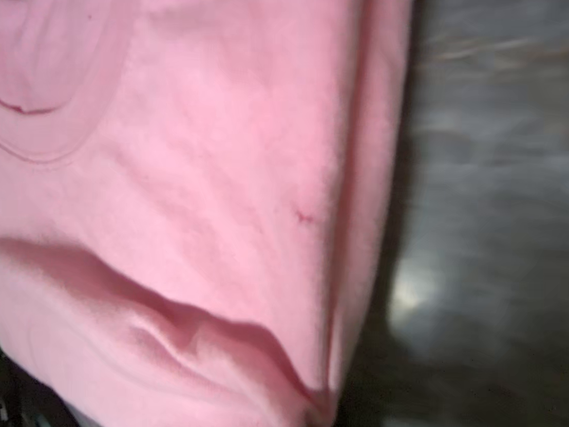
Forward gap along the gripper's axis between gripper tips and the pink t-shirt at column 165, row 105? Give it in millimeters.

29

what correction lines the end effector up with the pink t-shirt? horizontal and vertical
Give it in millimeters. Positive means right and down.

[-38, -73]

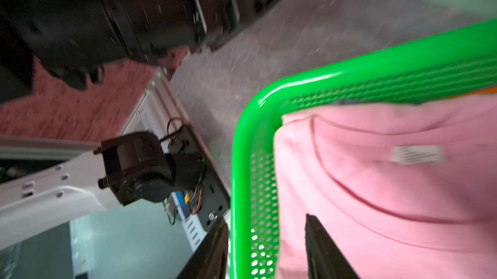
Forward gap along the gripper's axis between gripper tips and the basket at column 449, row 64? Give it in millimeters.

97

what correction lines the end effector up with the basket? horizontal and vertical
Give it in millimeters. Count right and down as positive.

[+151, -56]

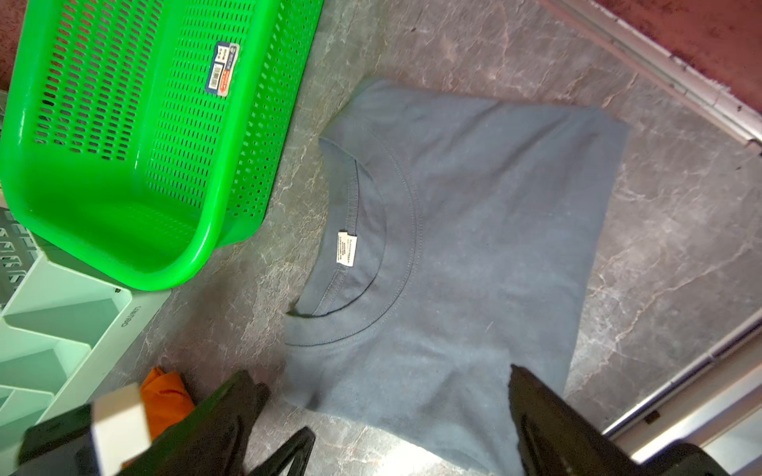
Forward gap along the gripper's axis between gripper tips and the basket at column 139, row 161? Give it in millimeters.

271

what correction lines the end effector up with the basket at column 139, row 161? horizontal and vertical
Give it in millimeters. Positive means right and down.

[-300, -15]

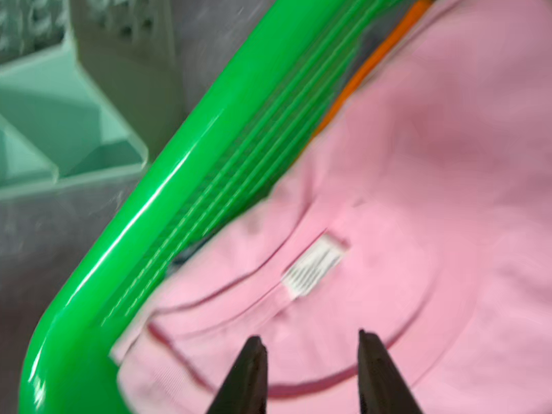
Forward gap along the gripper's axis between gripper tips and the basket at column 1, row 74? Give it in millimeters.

143

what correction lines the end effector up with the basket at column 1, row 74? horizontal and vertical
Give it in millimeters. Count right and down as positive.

[-187, -38]

